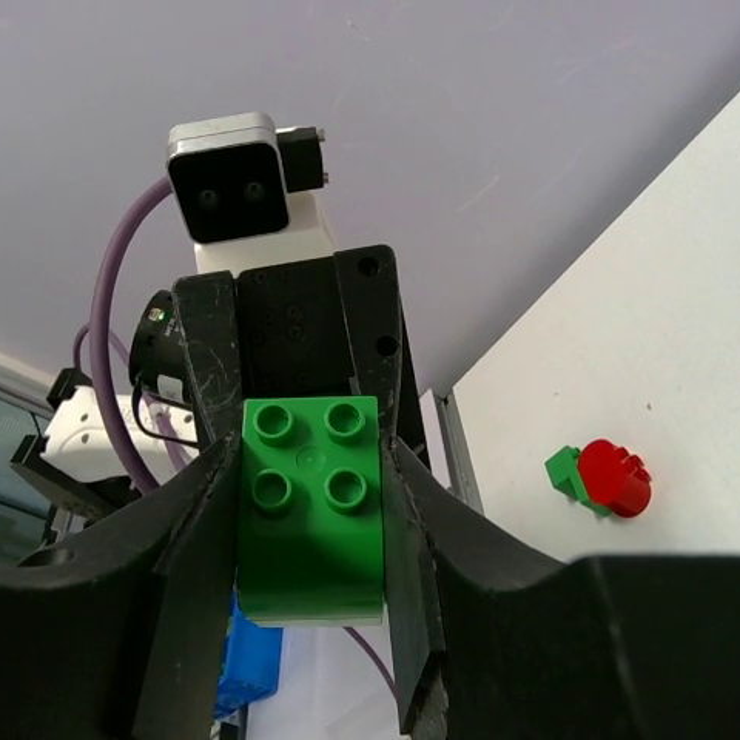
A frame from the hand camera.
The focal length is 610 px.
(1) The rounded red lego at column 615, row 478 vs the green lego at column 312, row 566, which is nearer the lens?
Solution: The green lego is nearer the lens.
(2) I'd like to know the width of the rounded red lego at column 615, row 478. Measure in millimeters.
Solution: That'd be about 62 mm.
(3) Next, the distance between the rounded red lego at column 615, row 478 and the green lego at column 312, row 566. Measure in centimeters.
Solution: Estimated: 43 cm.
